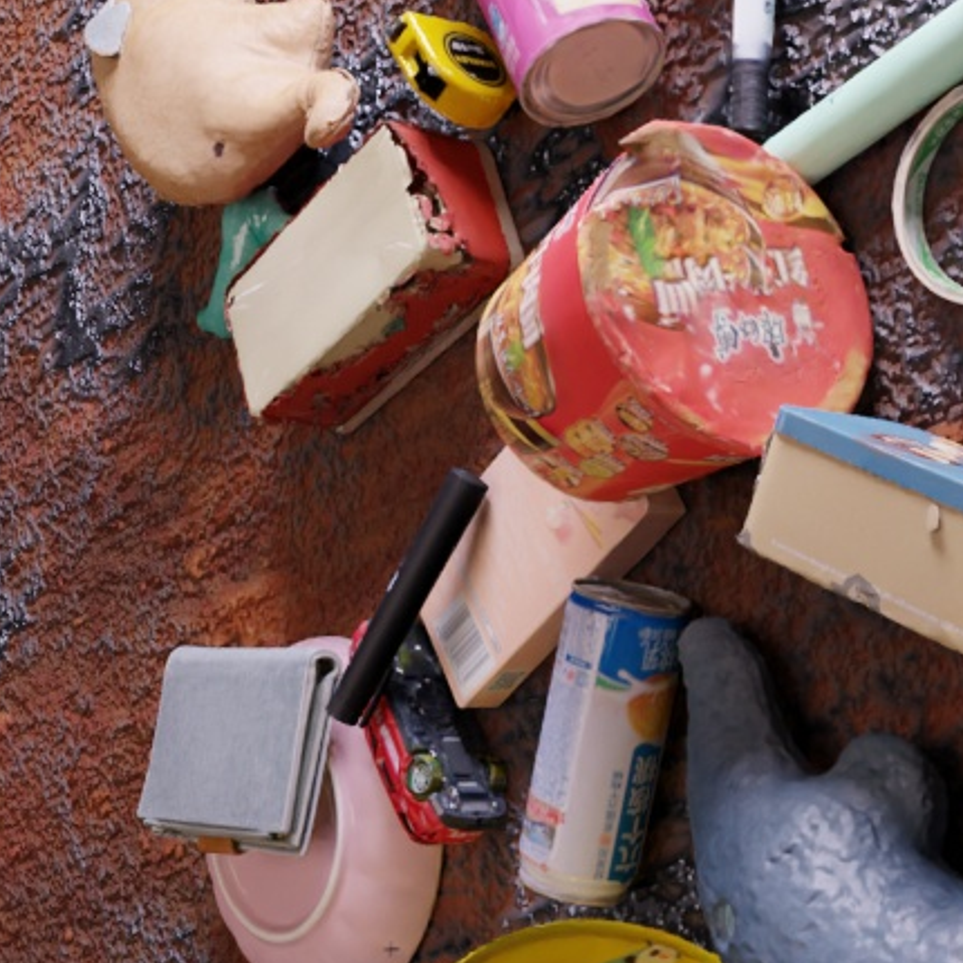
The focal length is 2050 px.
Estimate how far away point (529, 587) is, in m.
0.933
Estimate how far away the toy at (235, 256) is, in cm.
112.9
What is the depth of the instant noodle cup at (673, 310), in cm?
82.4
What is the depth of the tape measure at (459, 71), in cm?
97.8
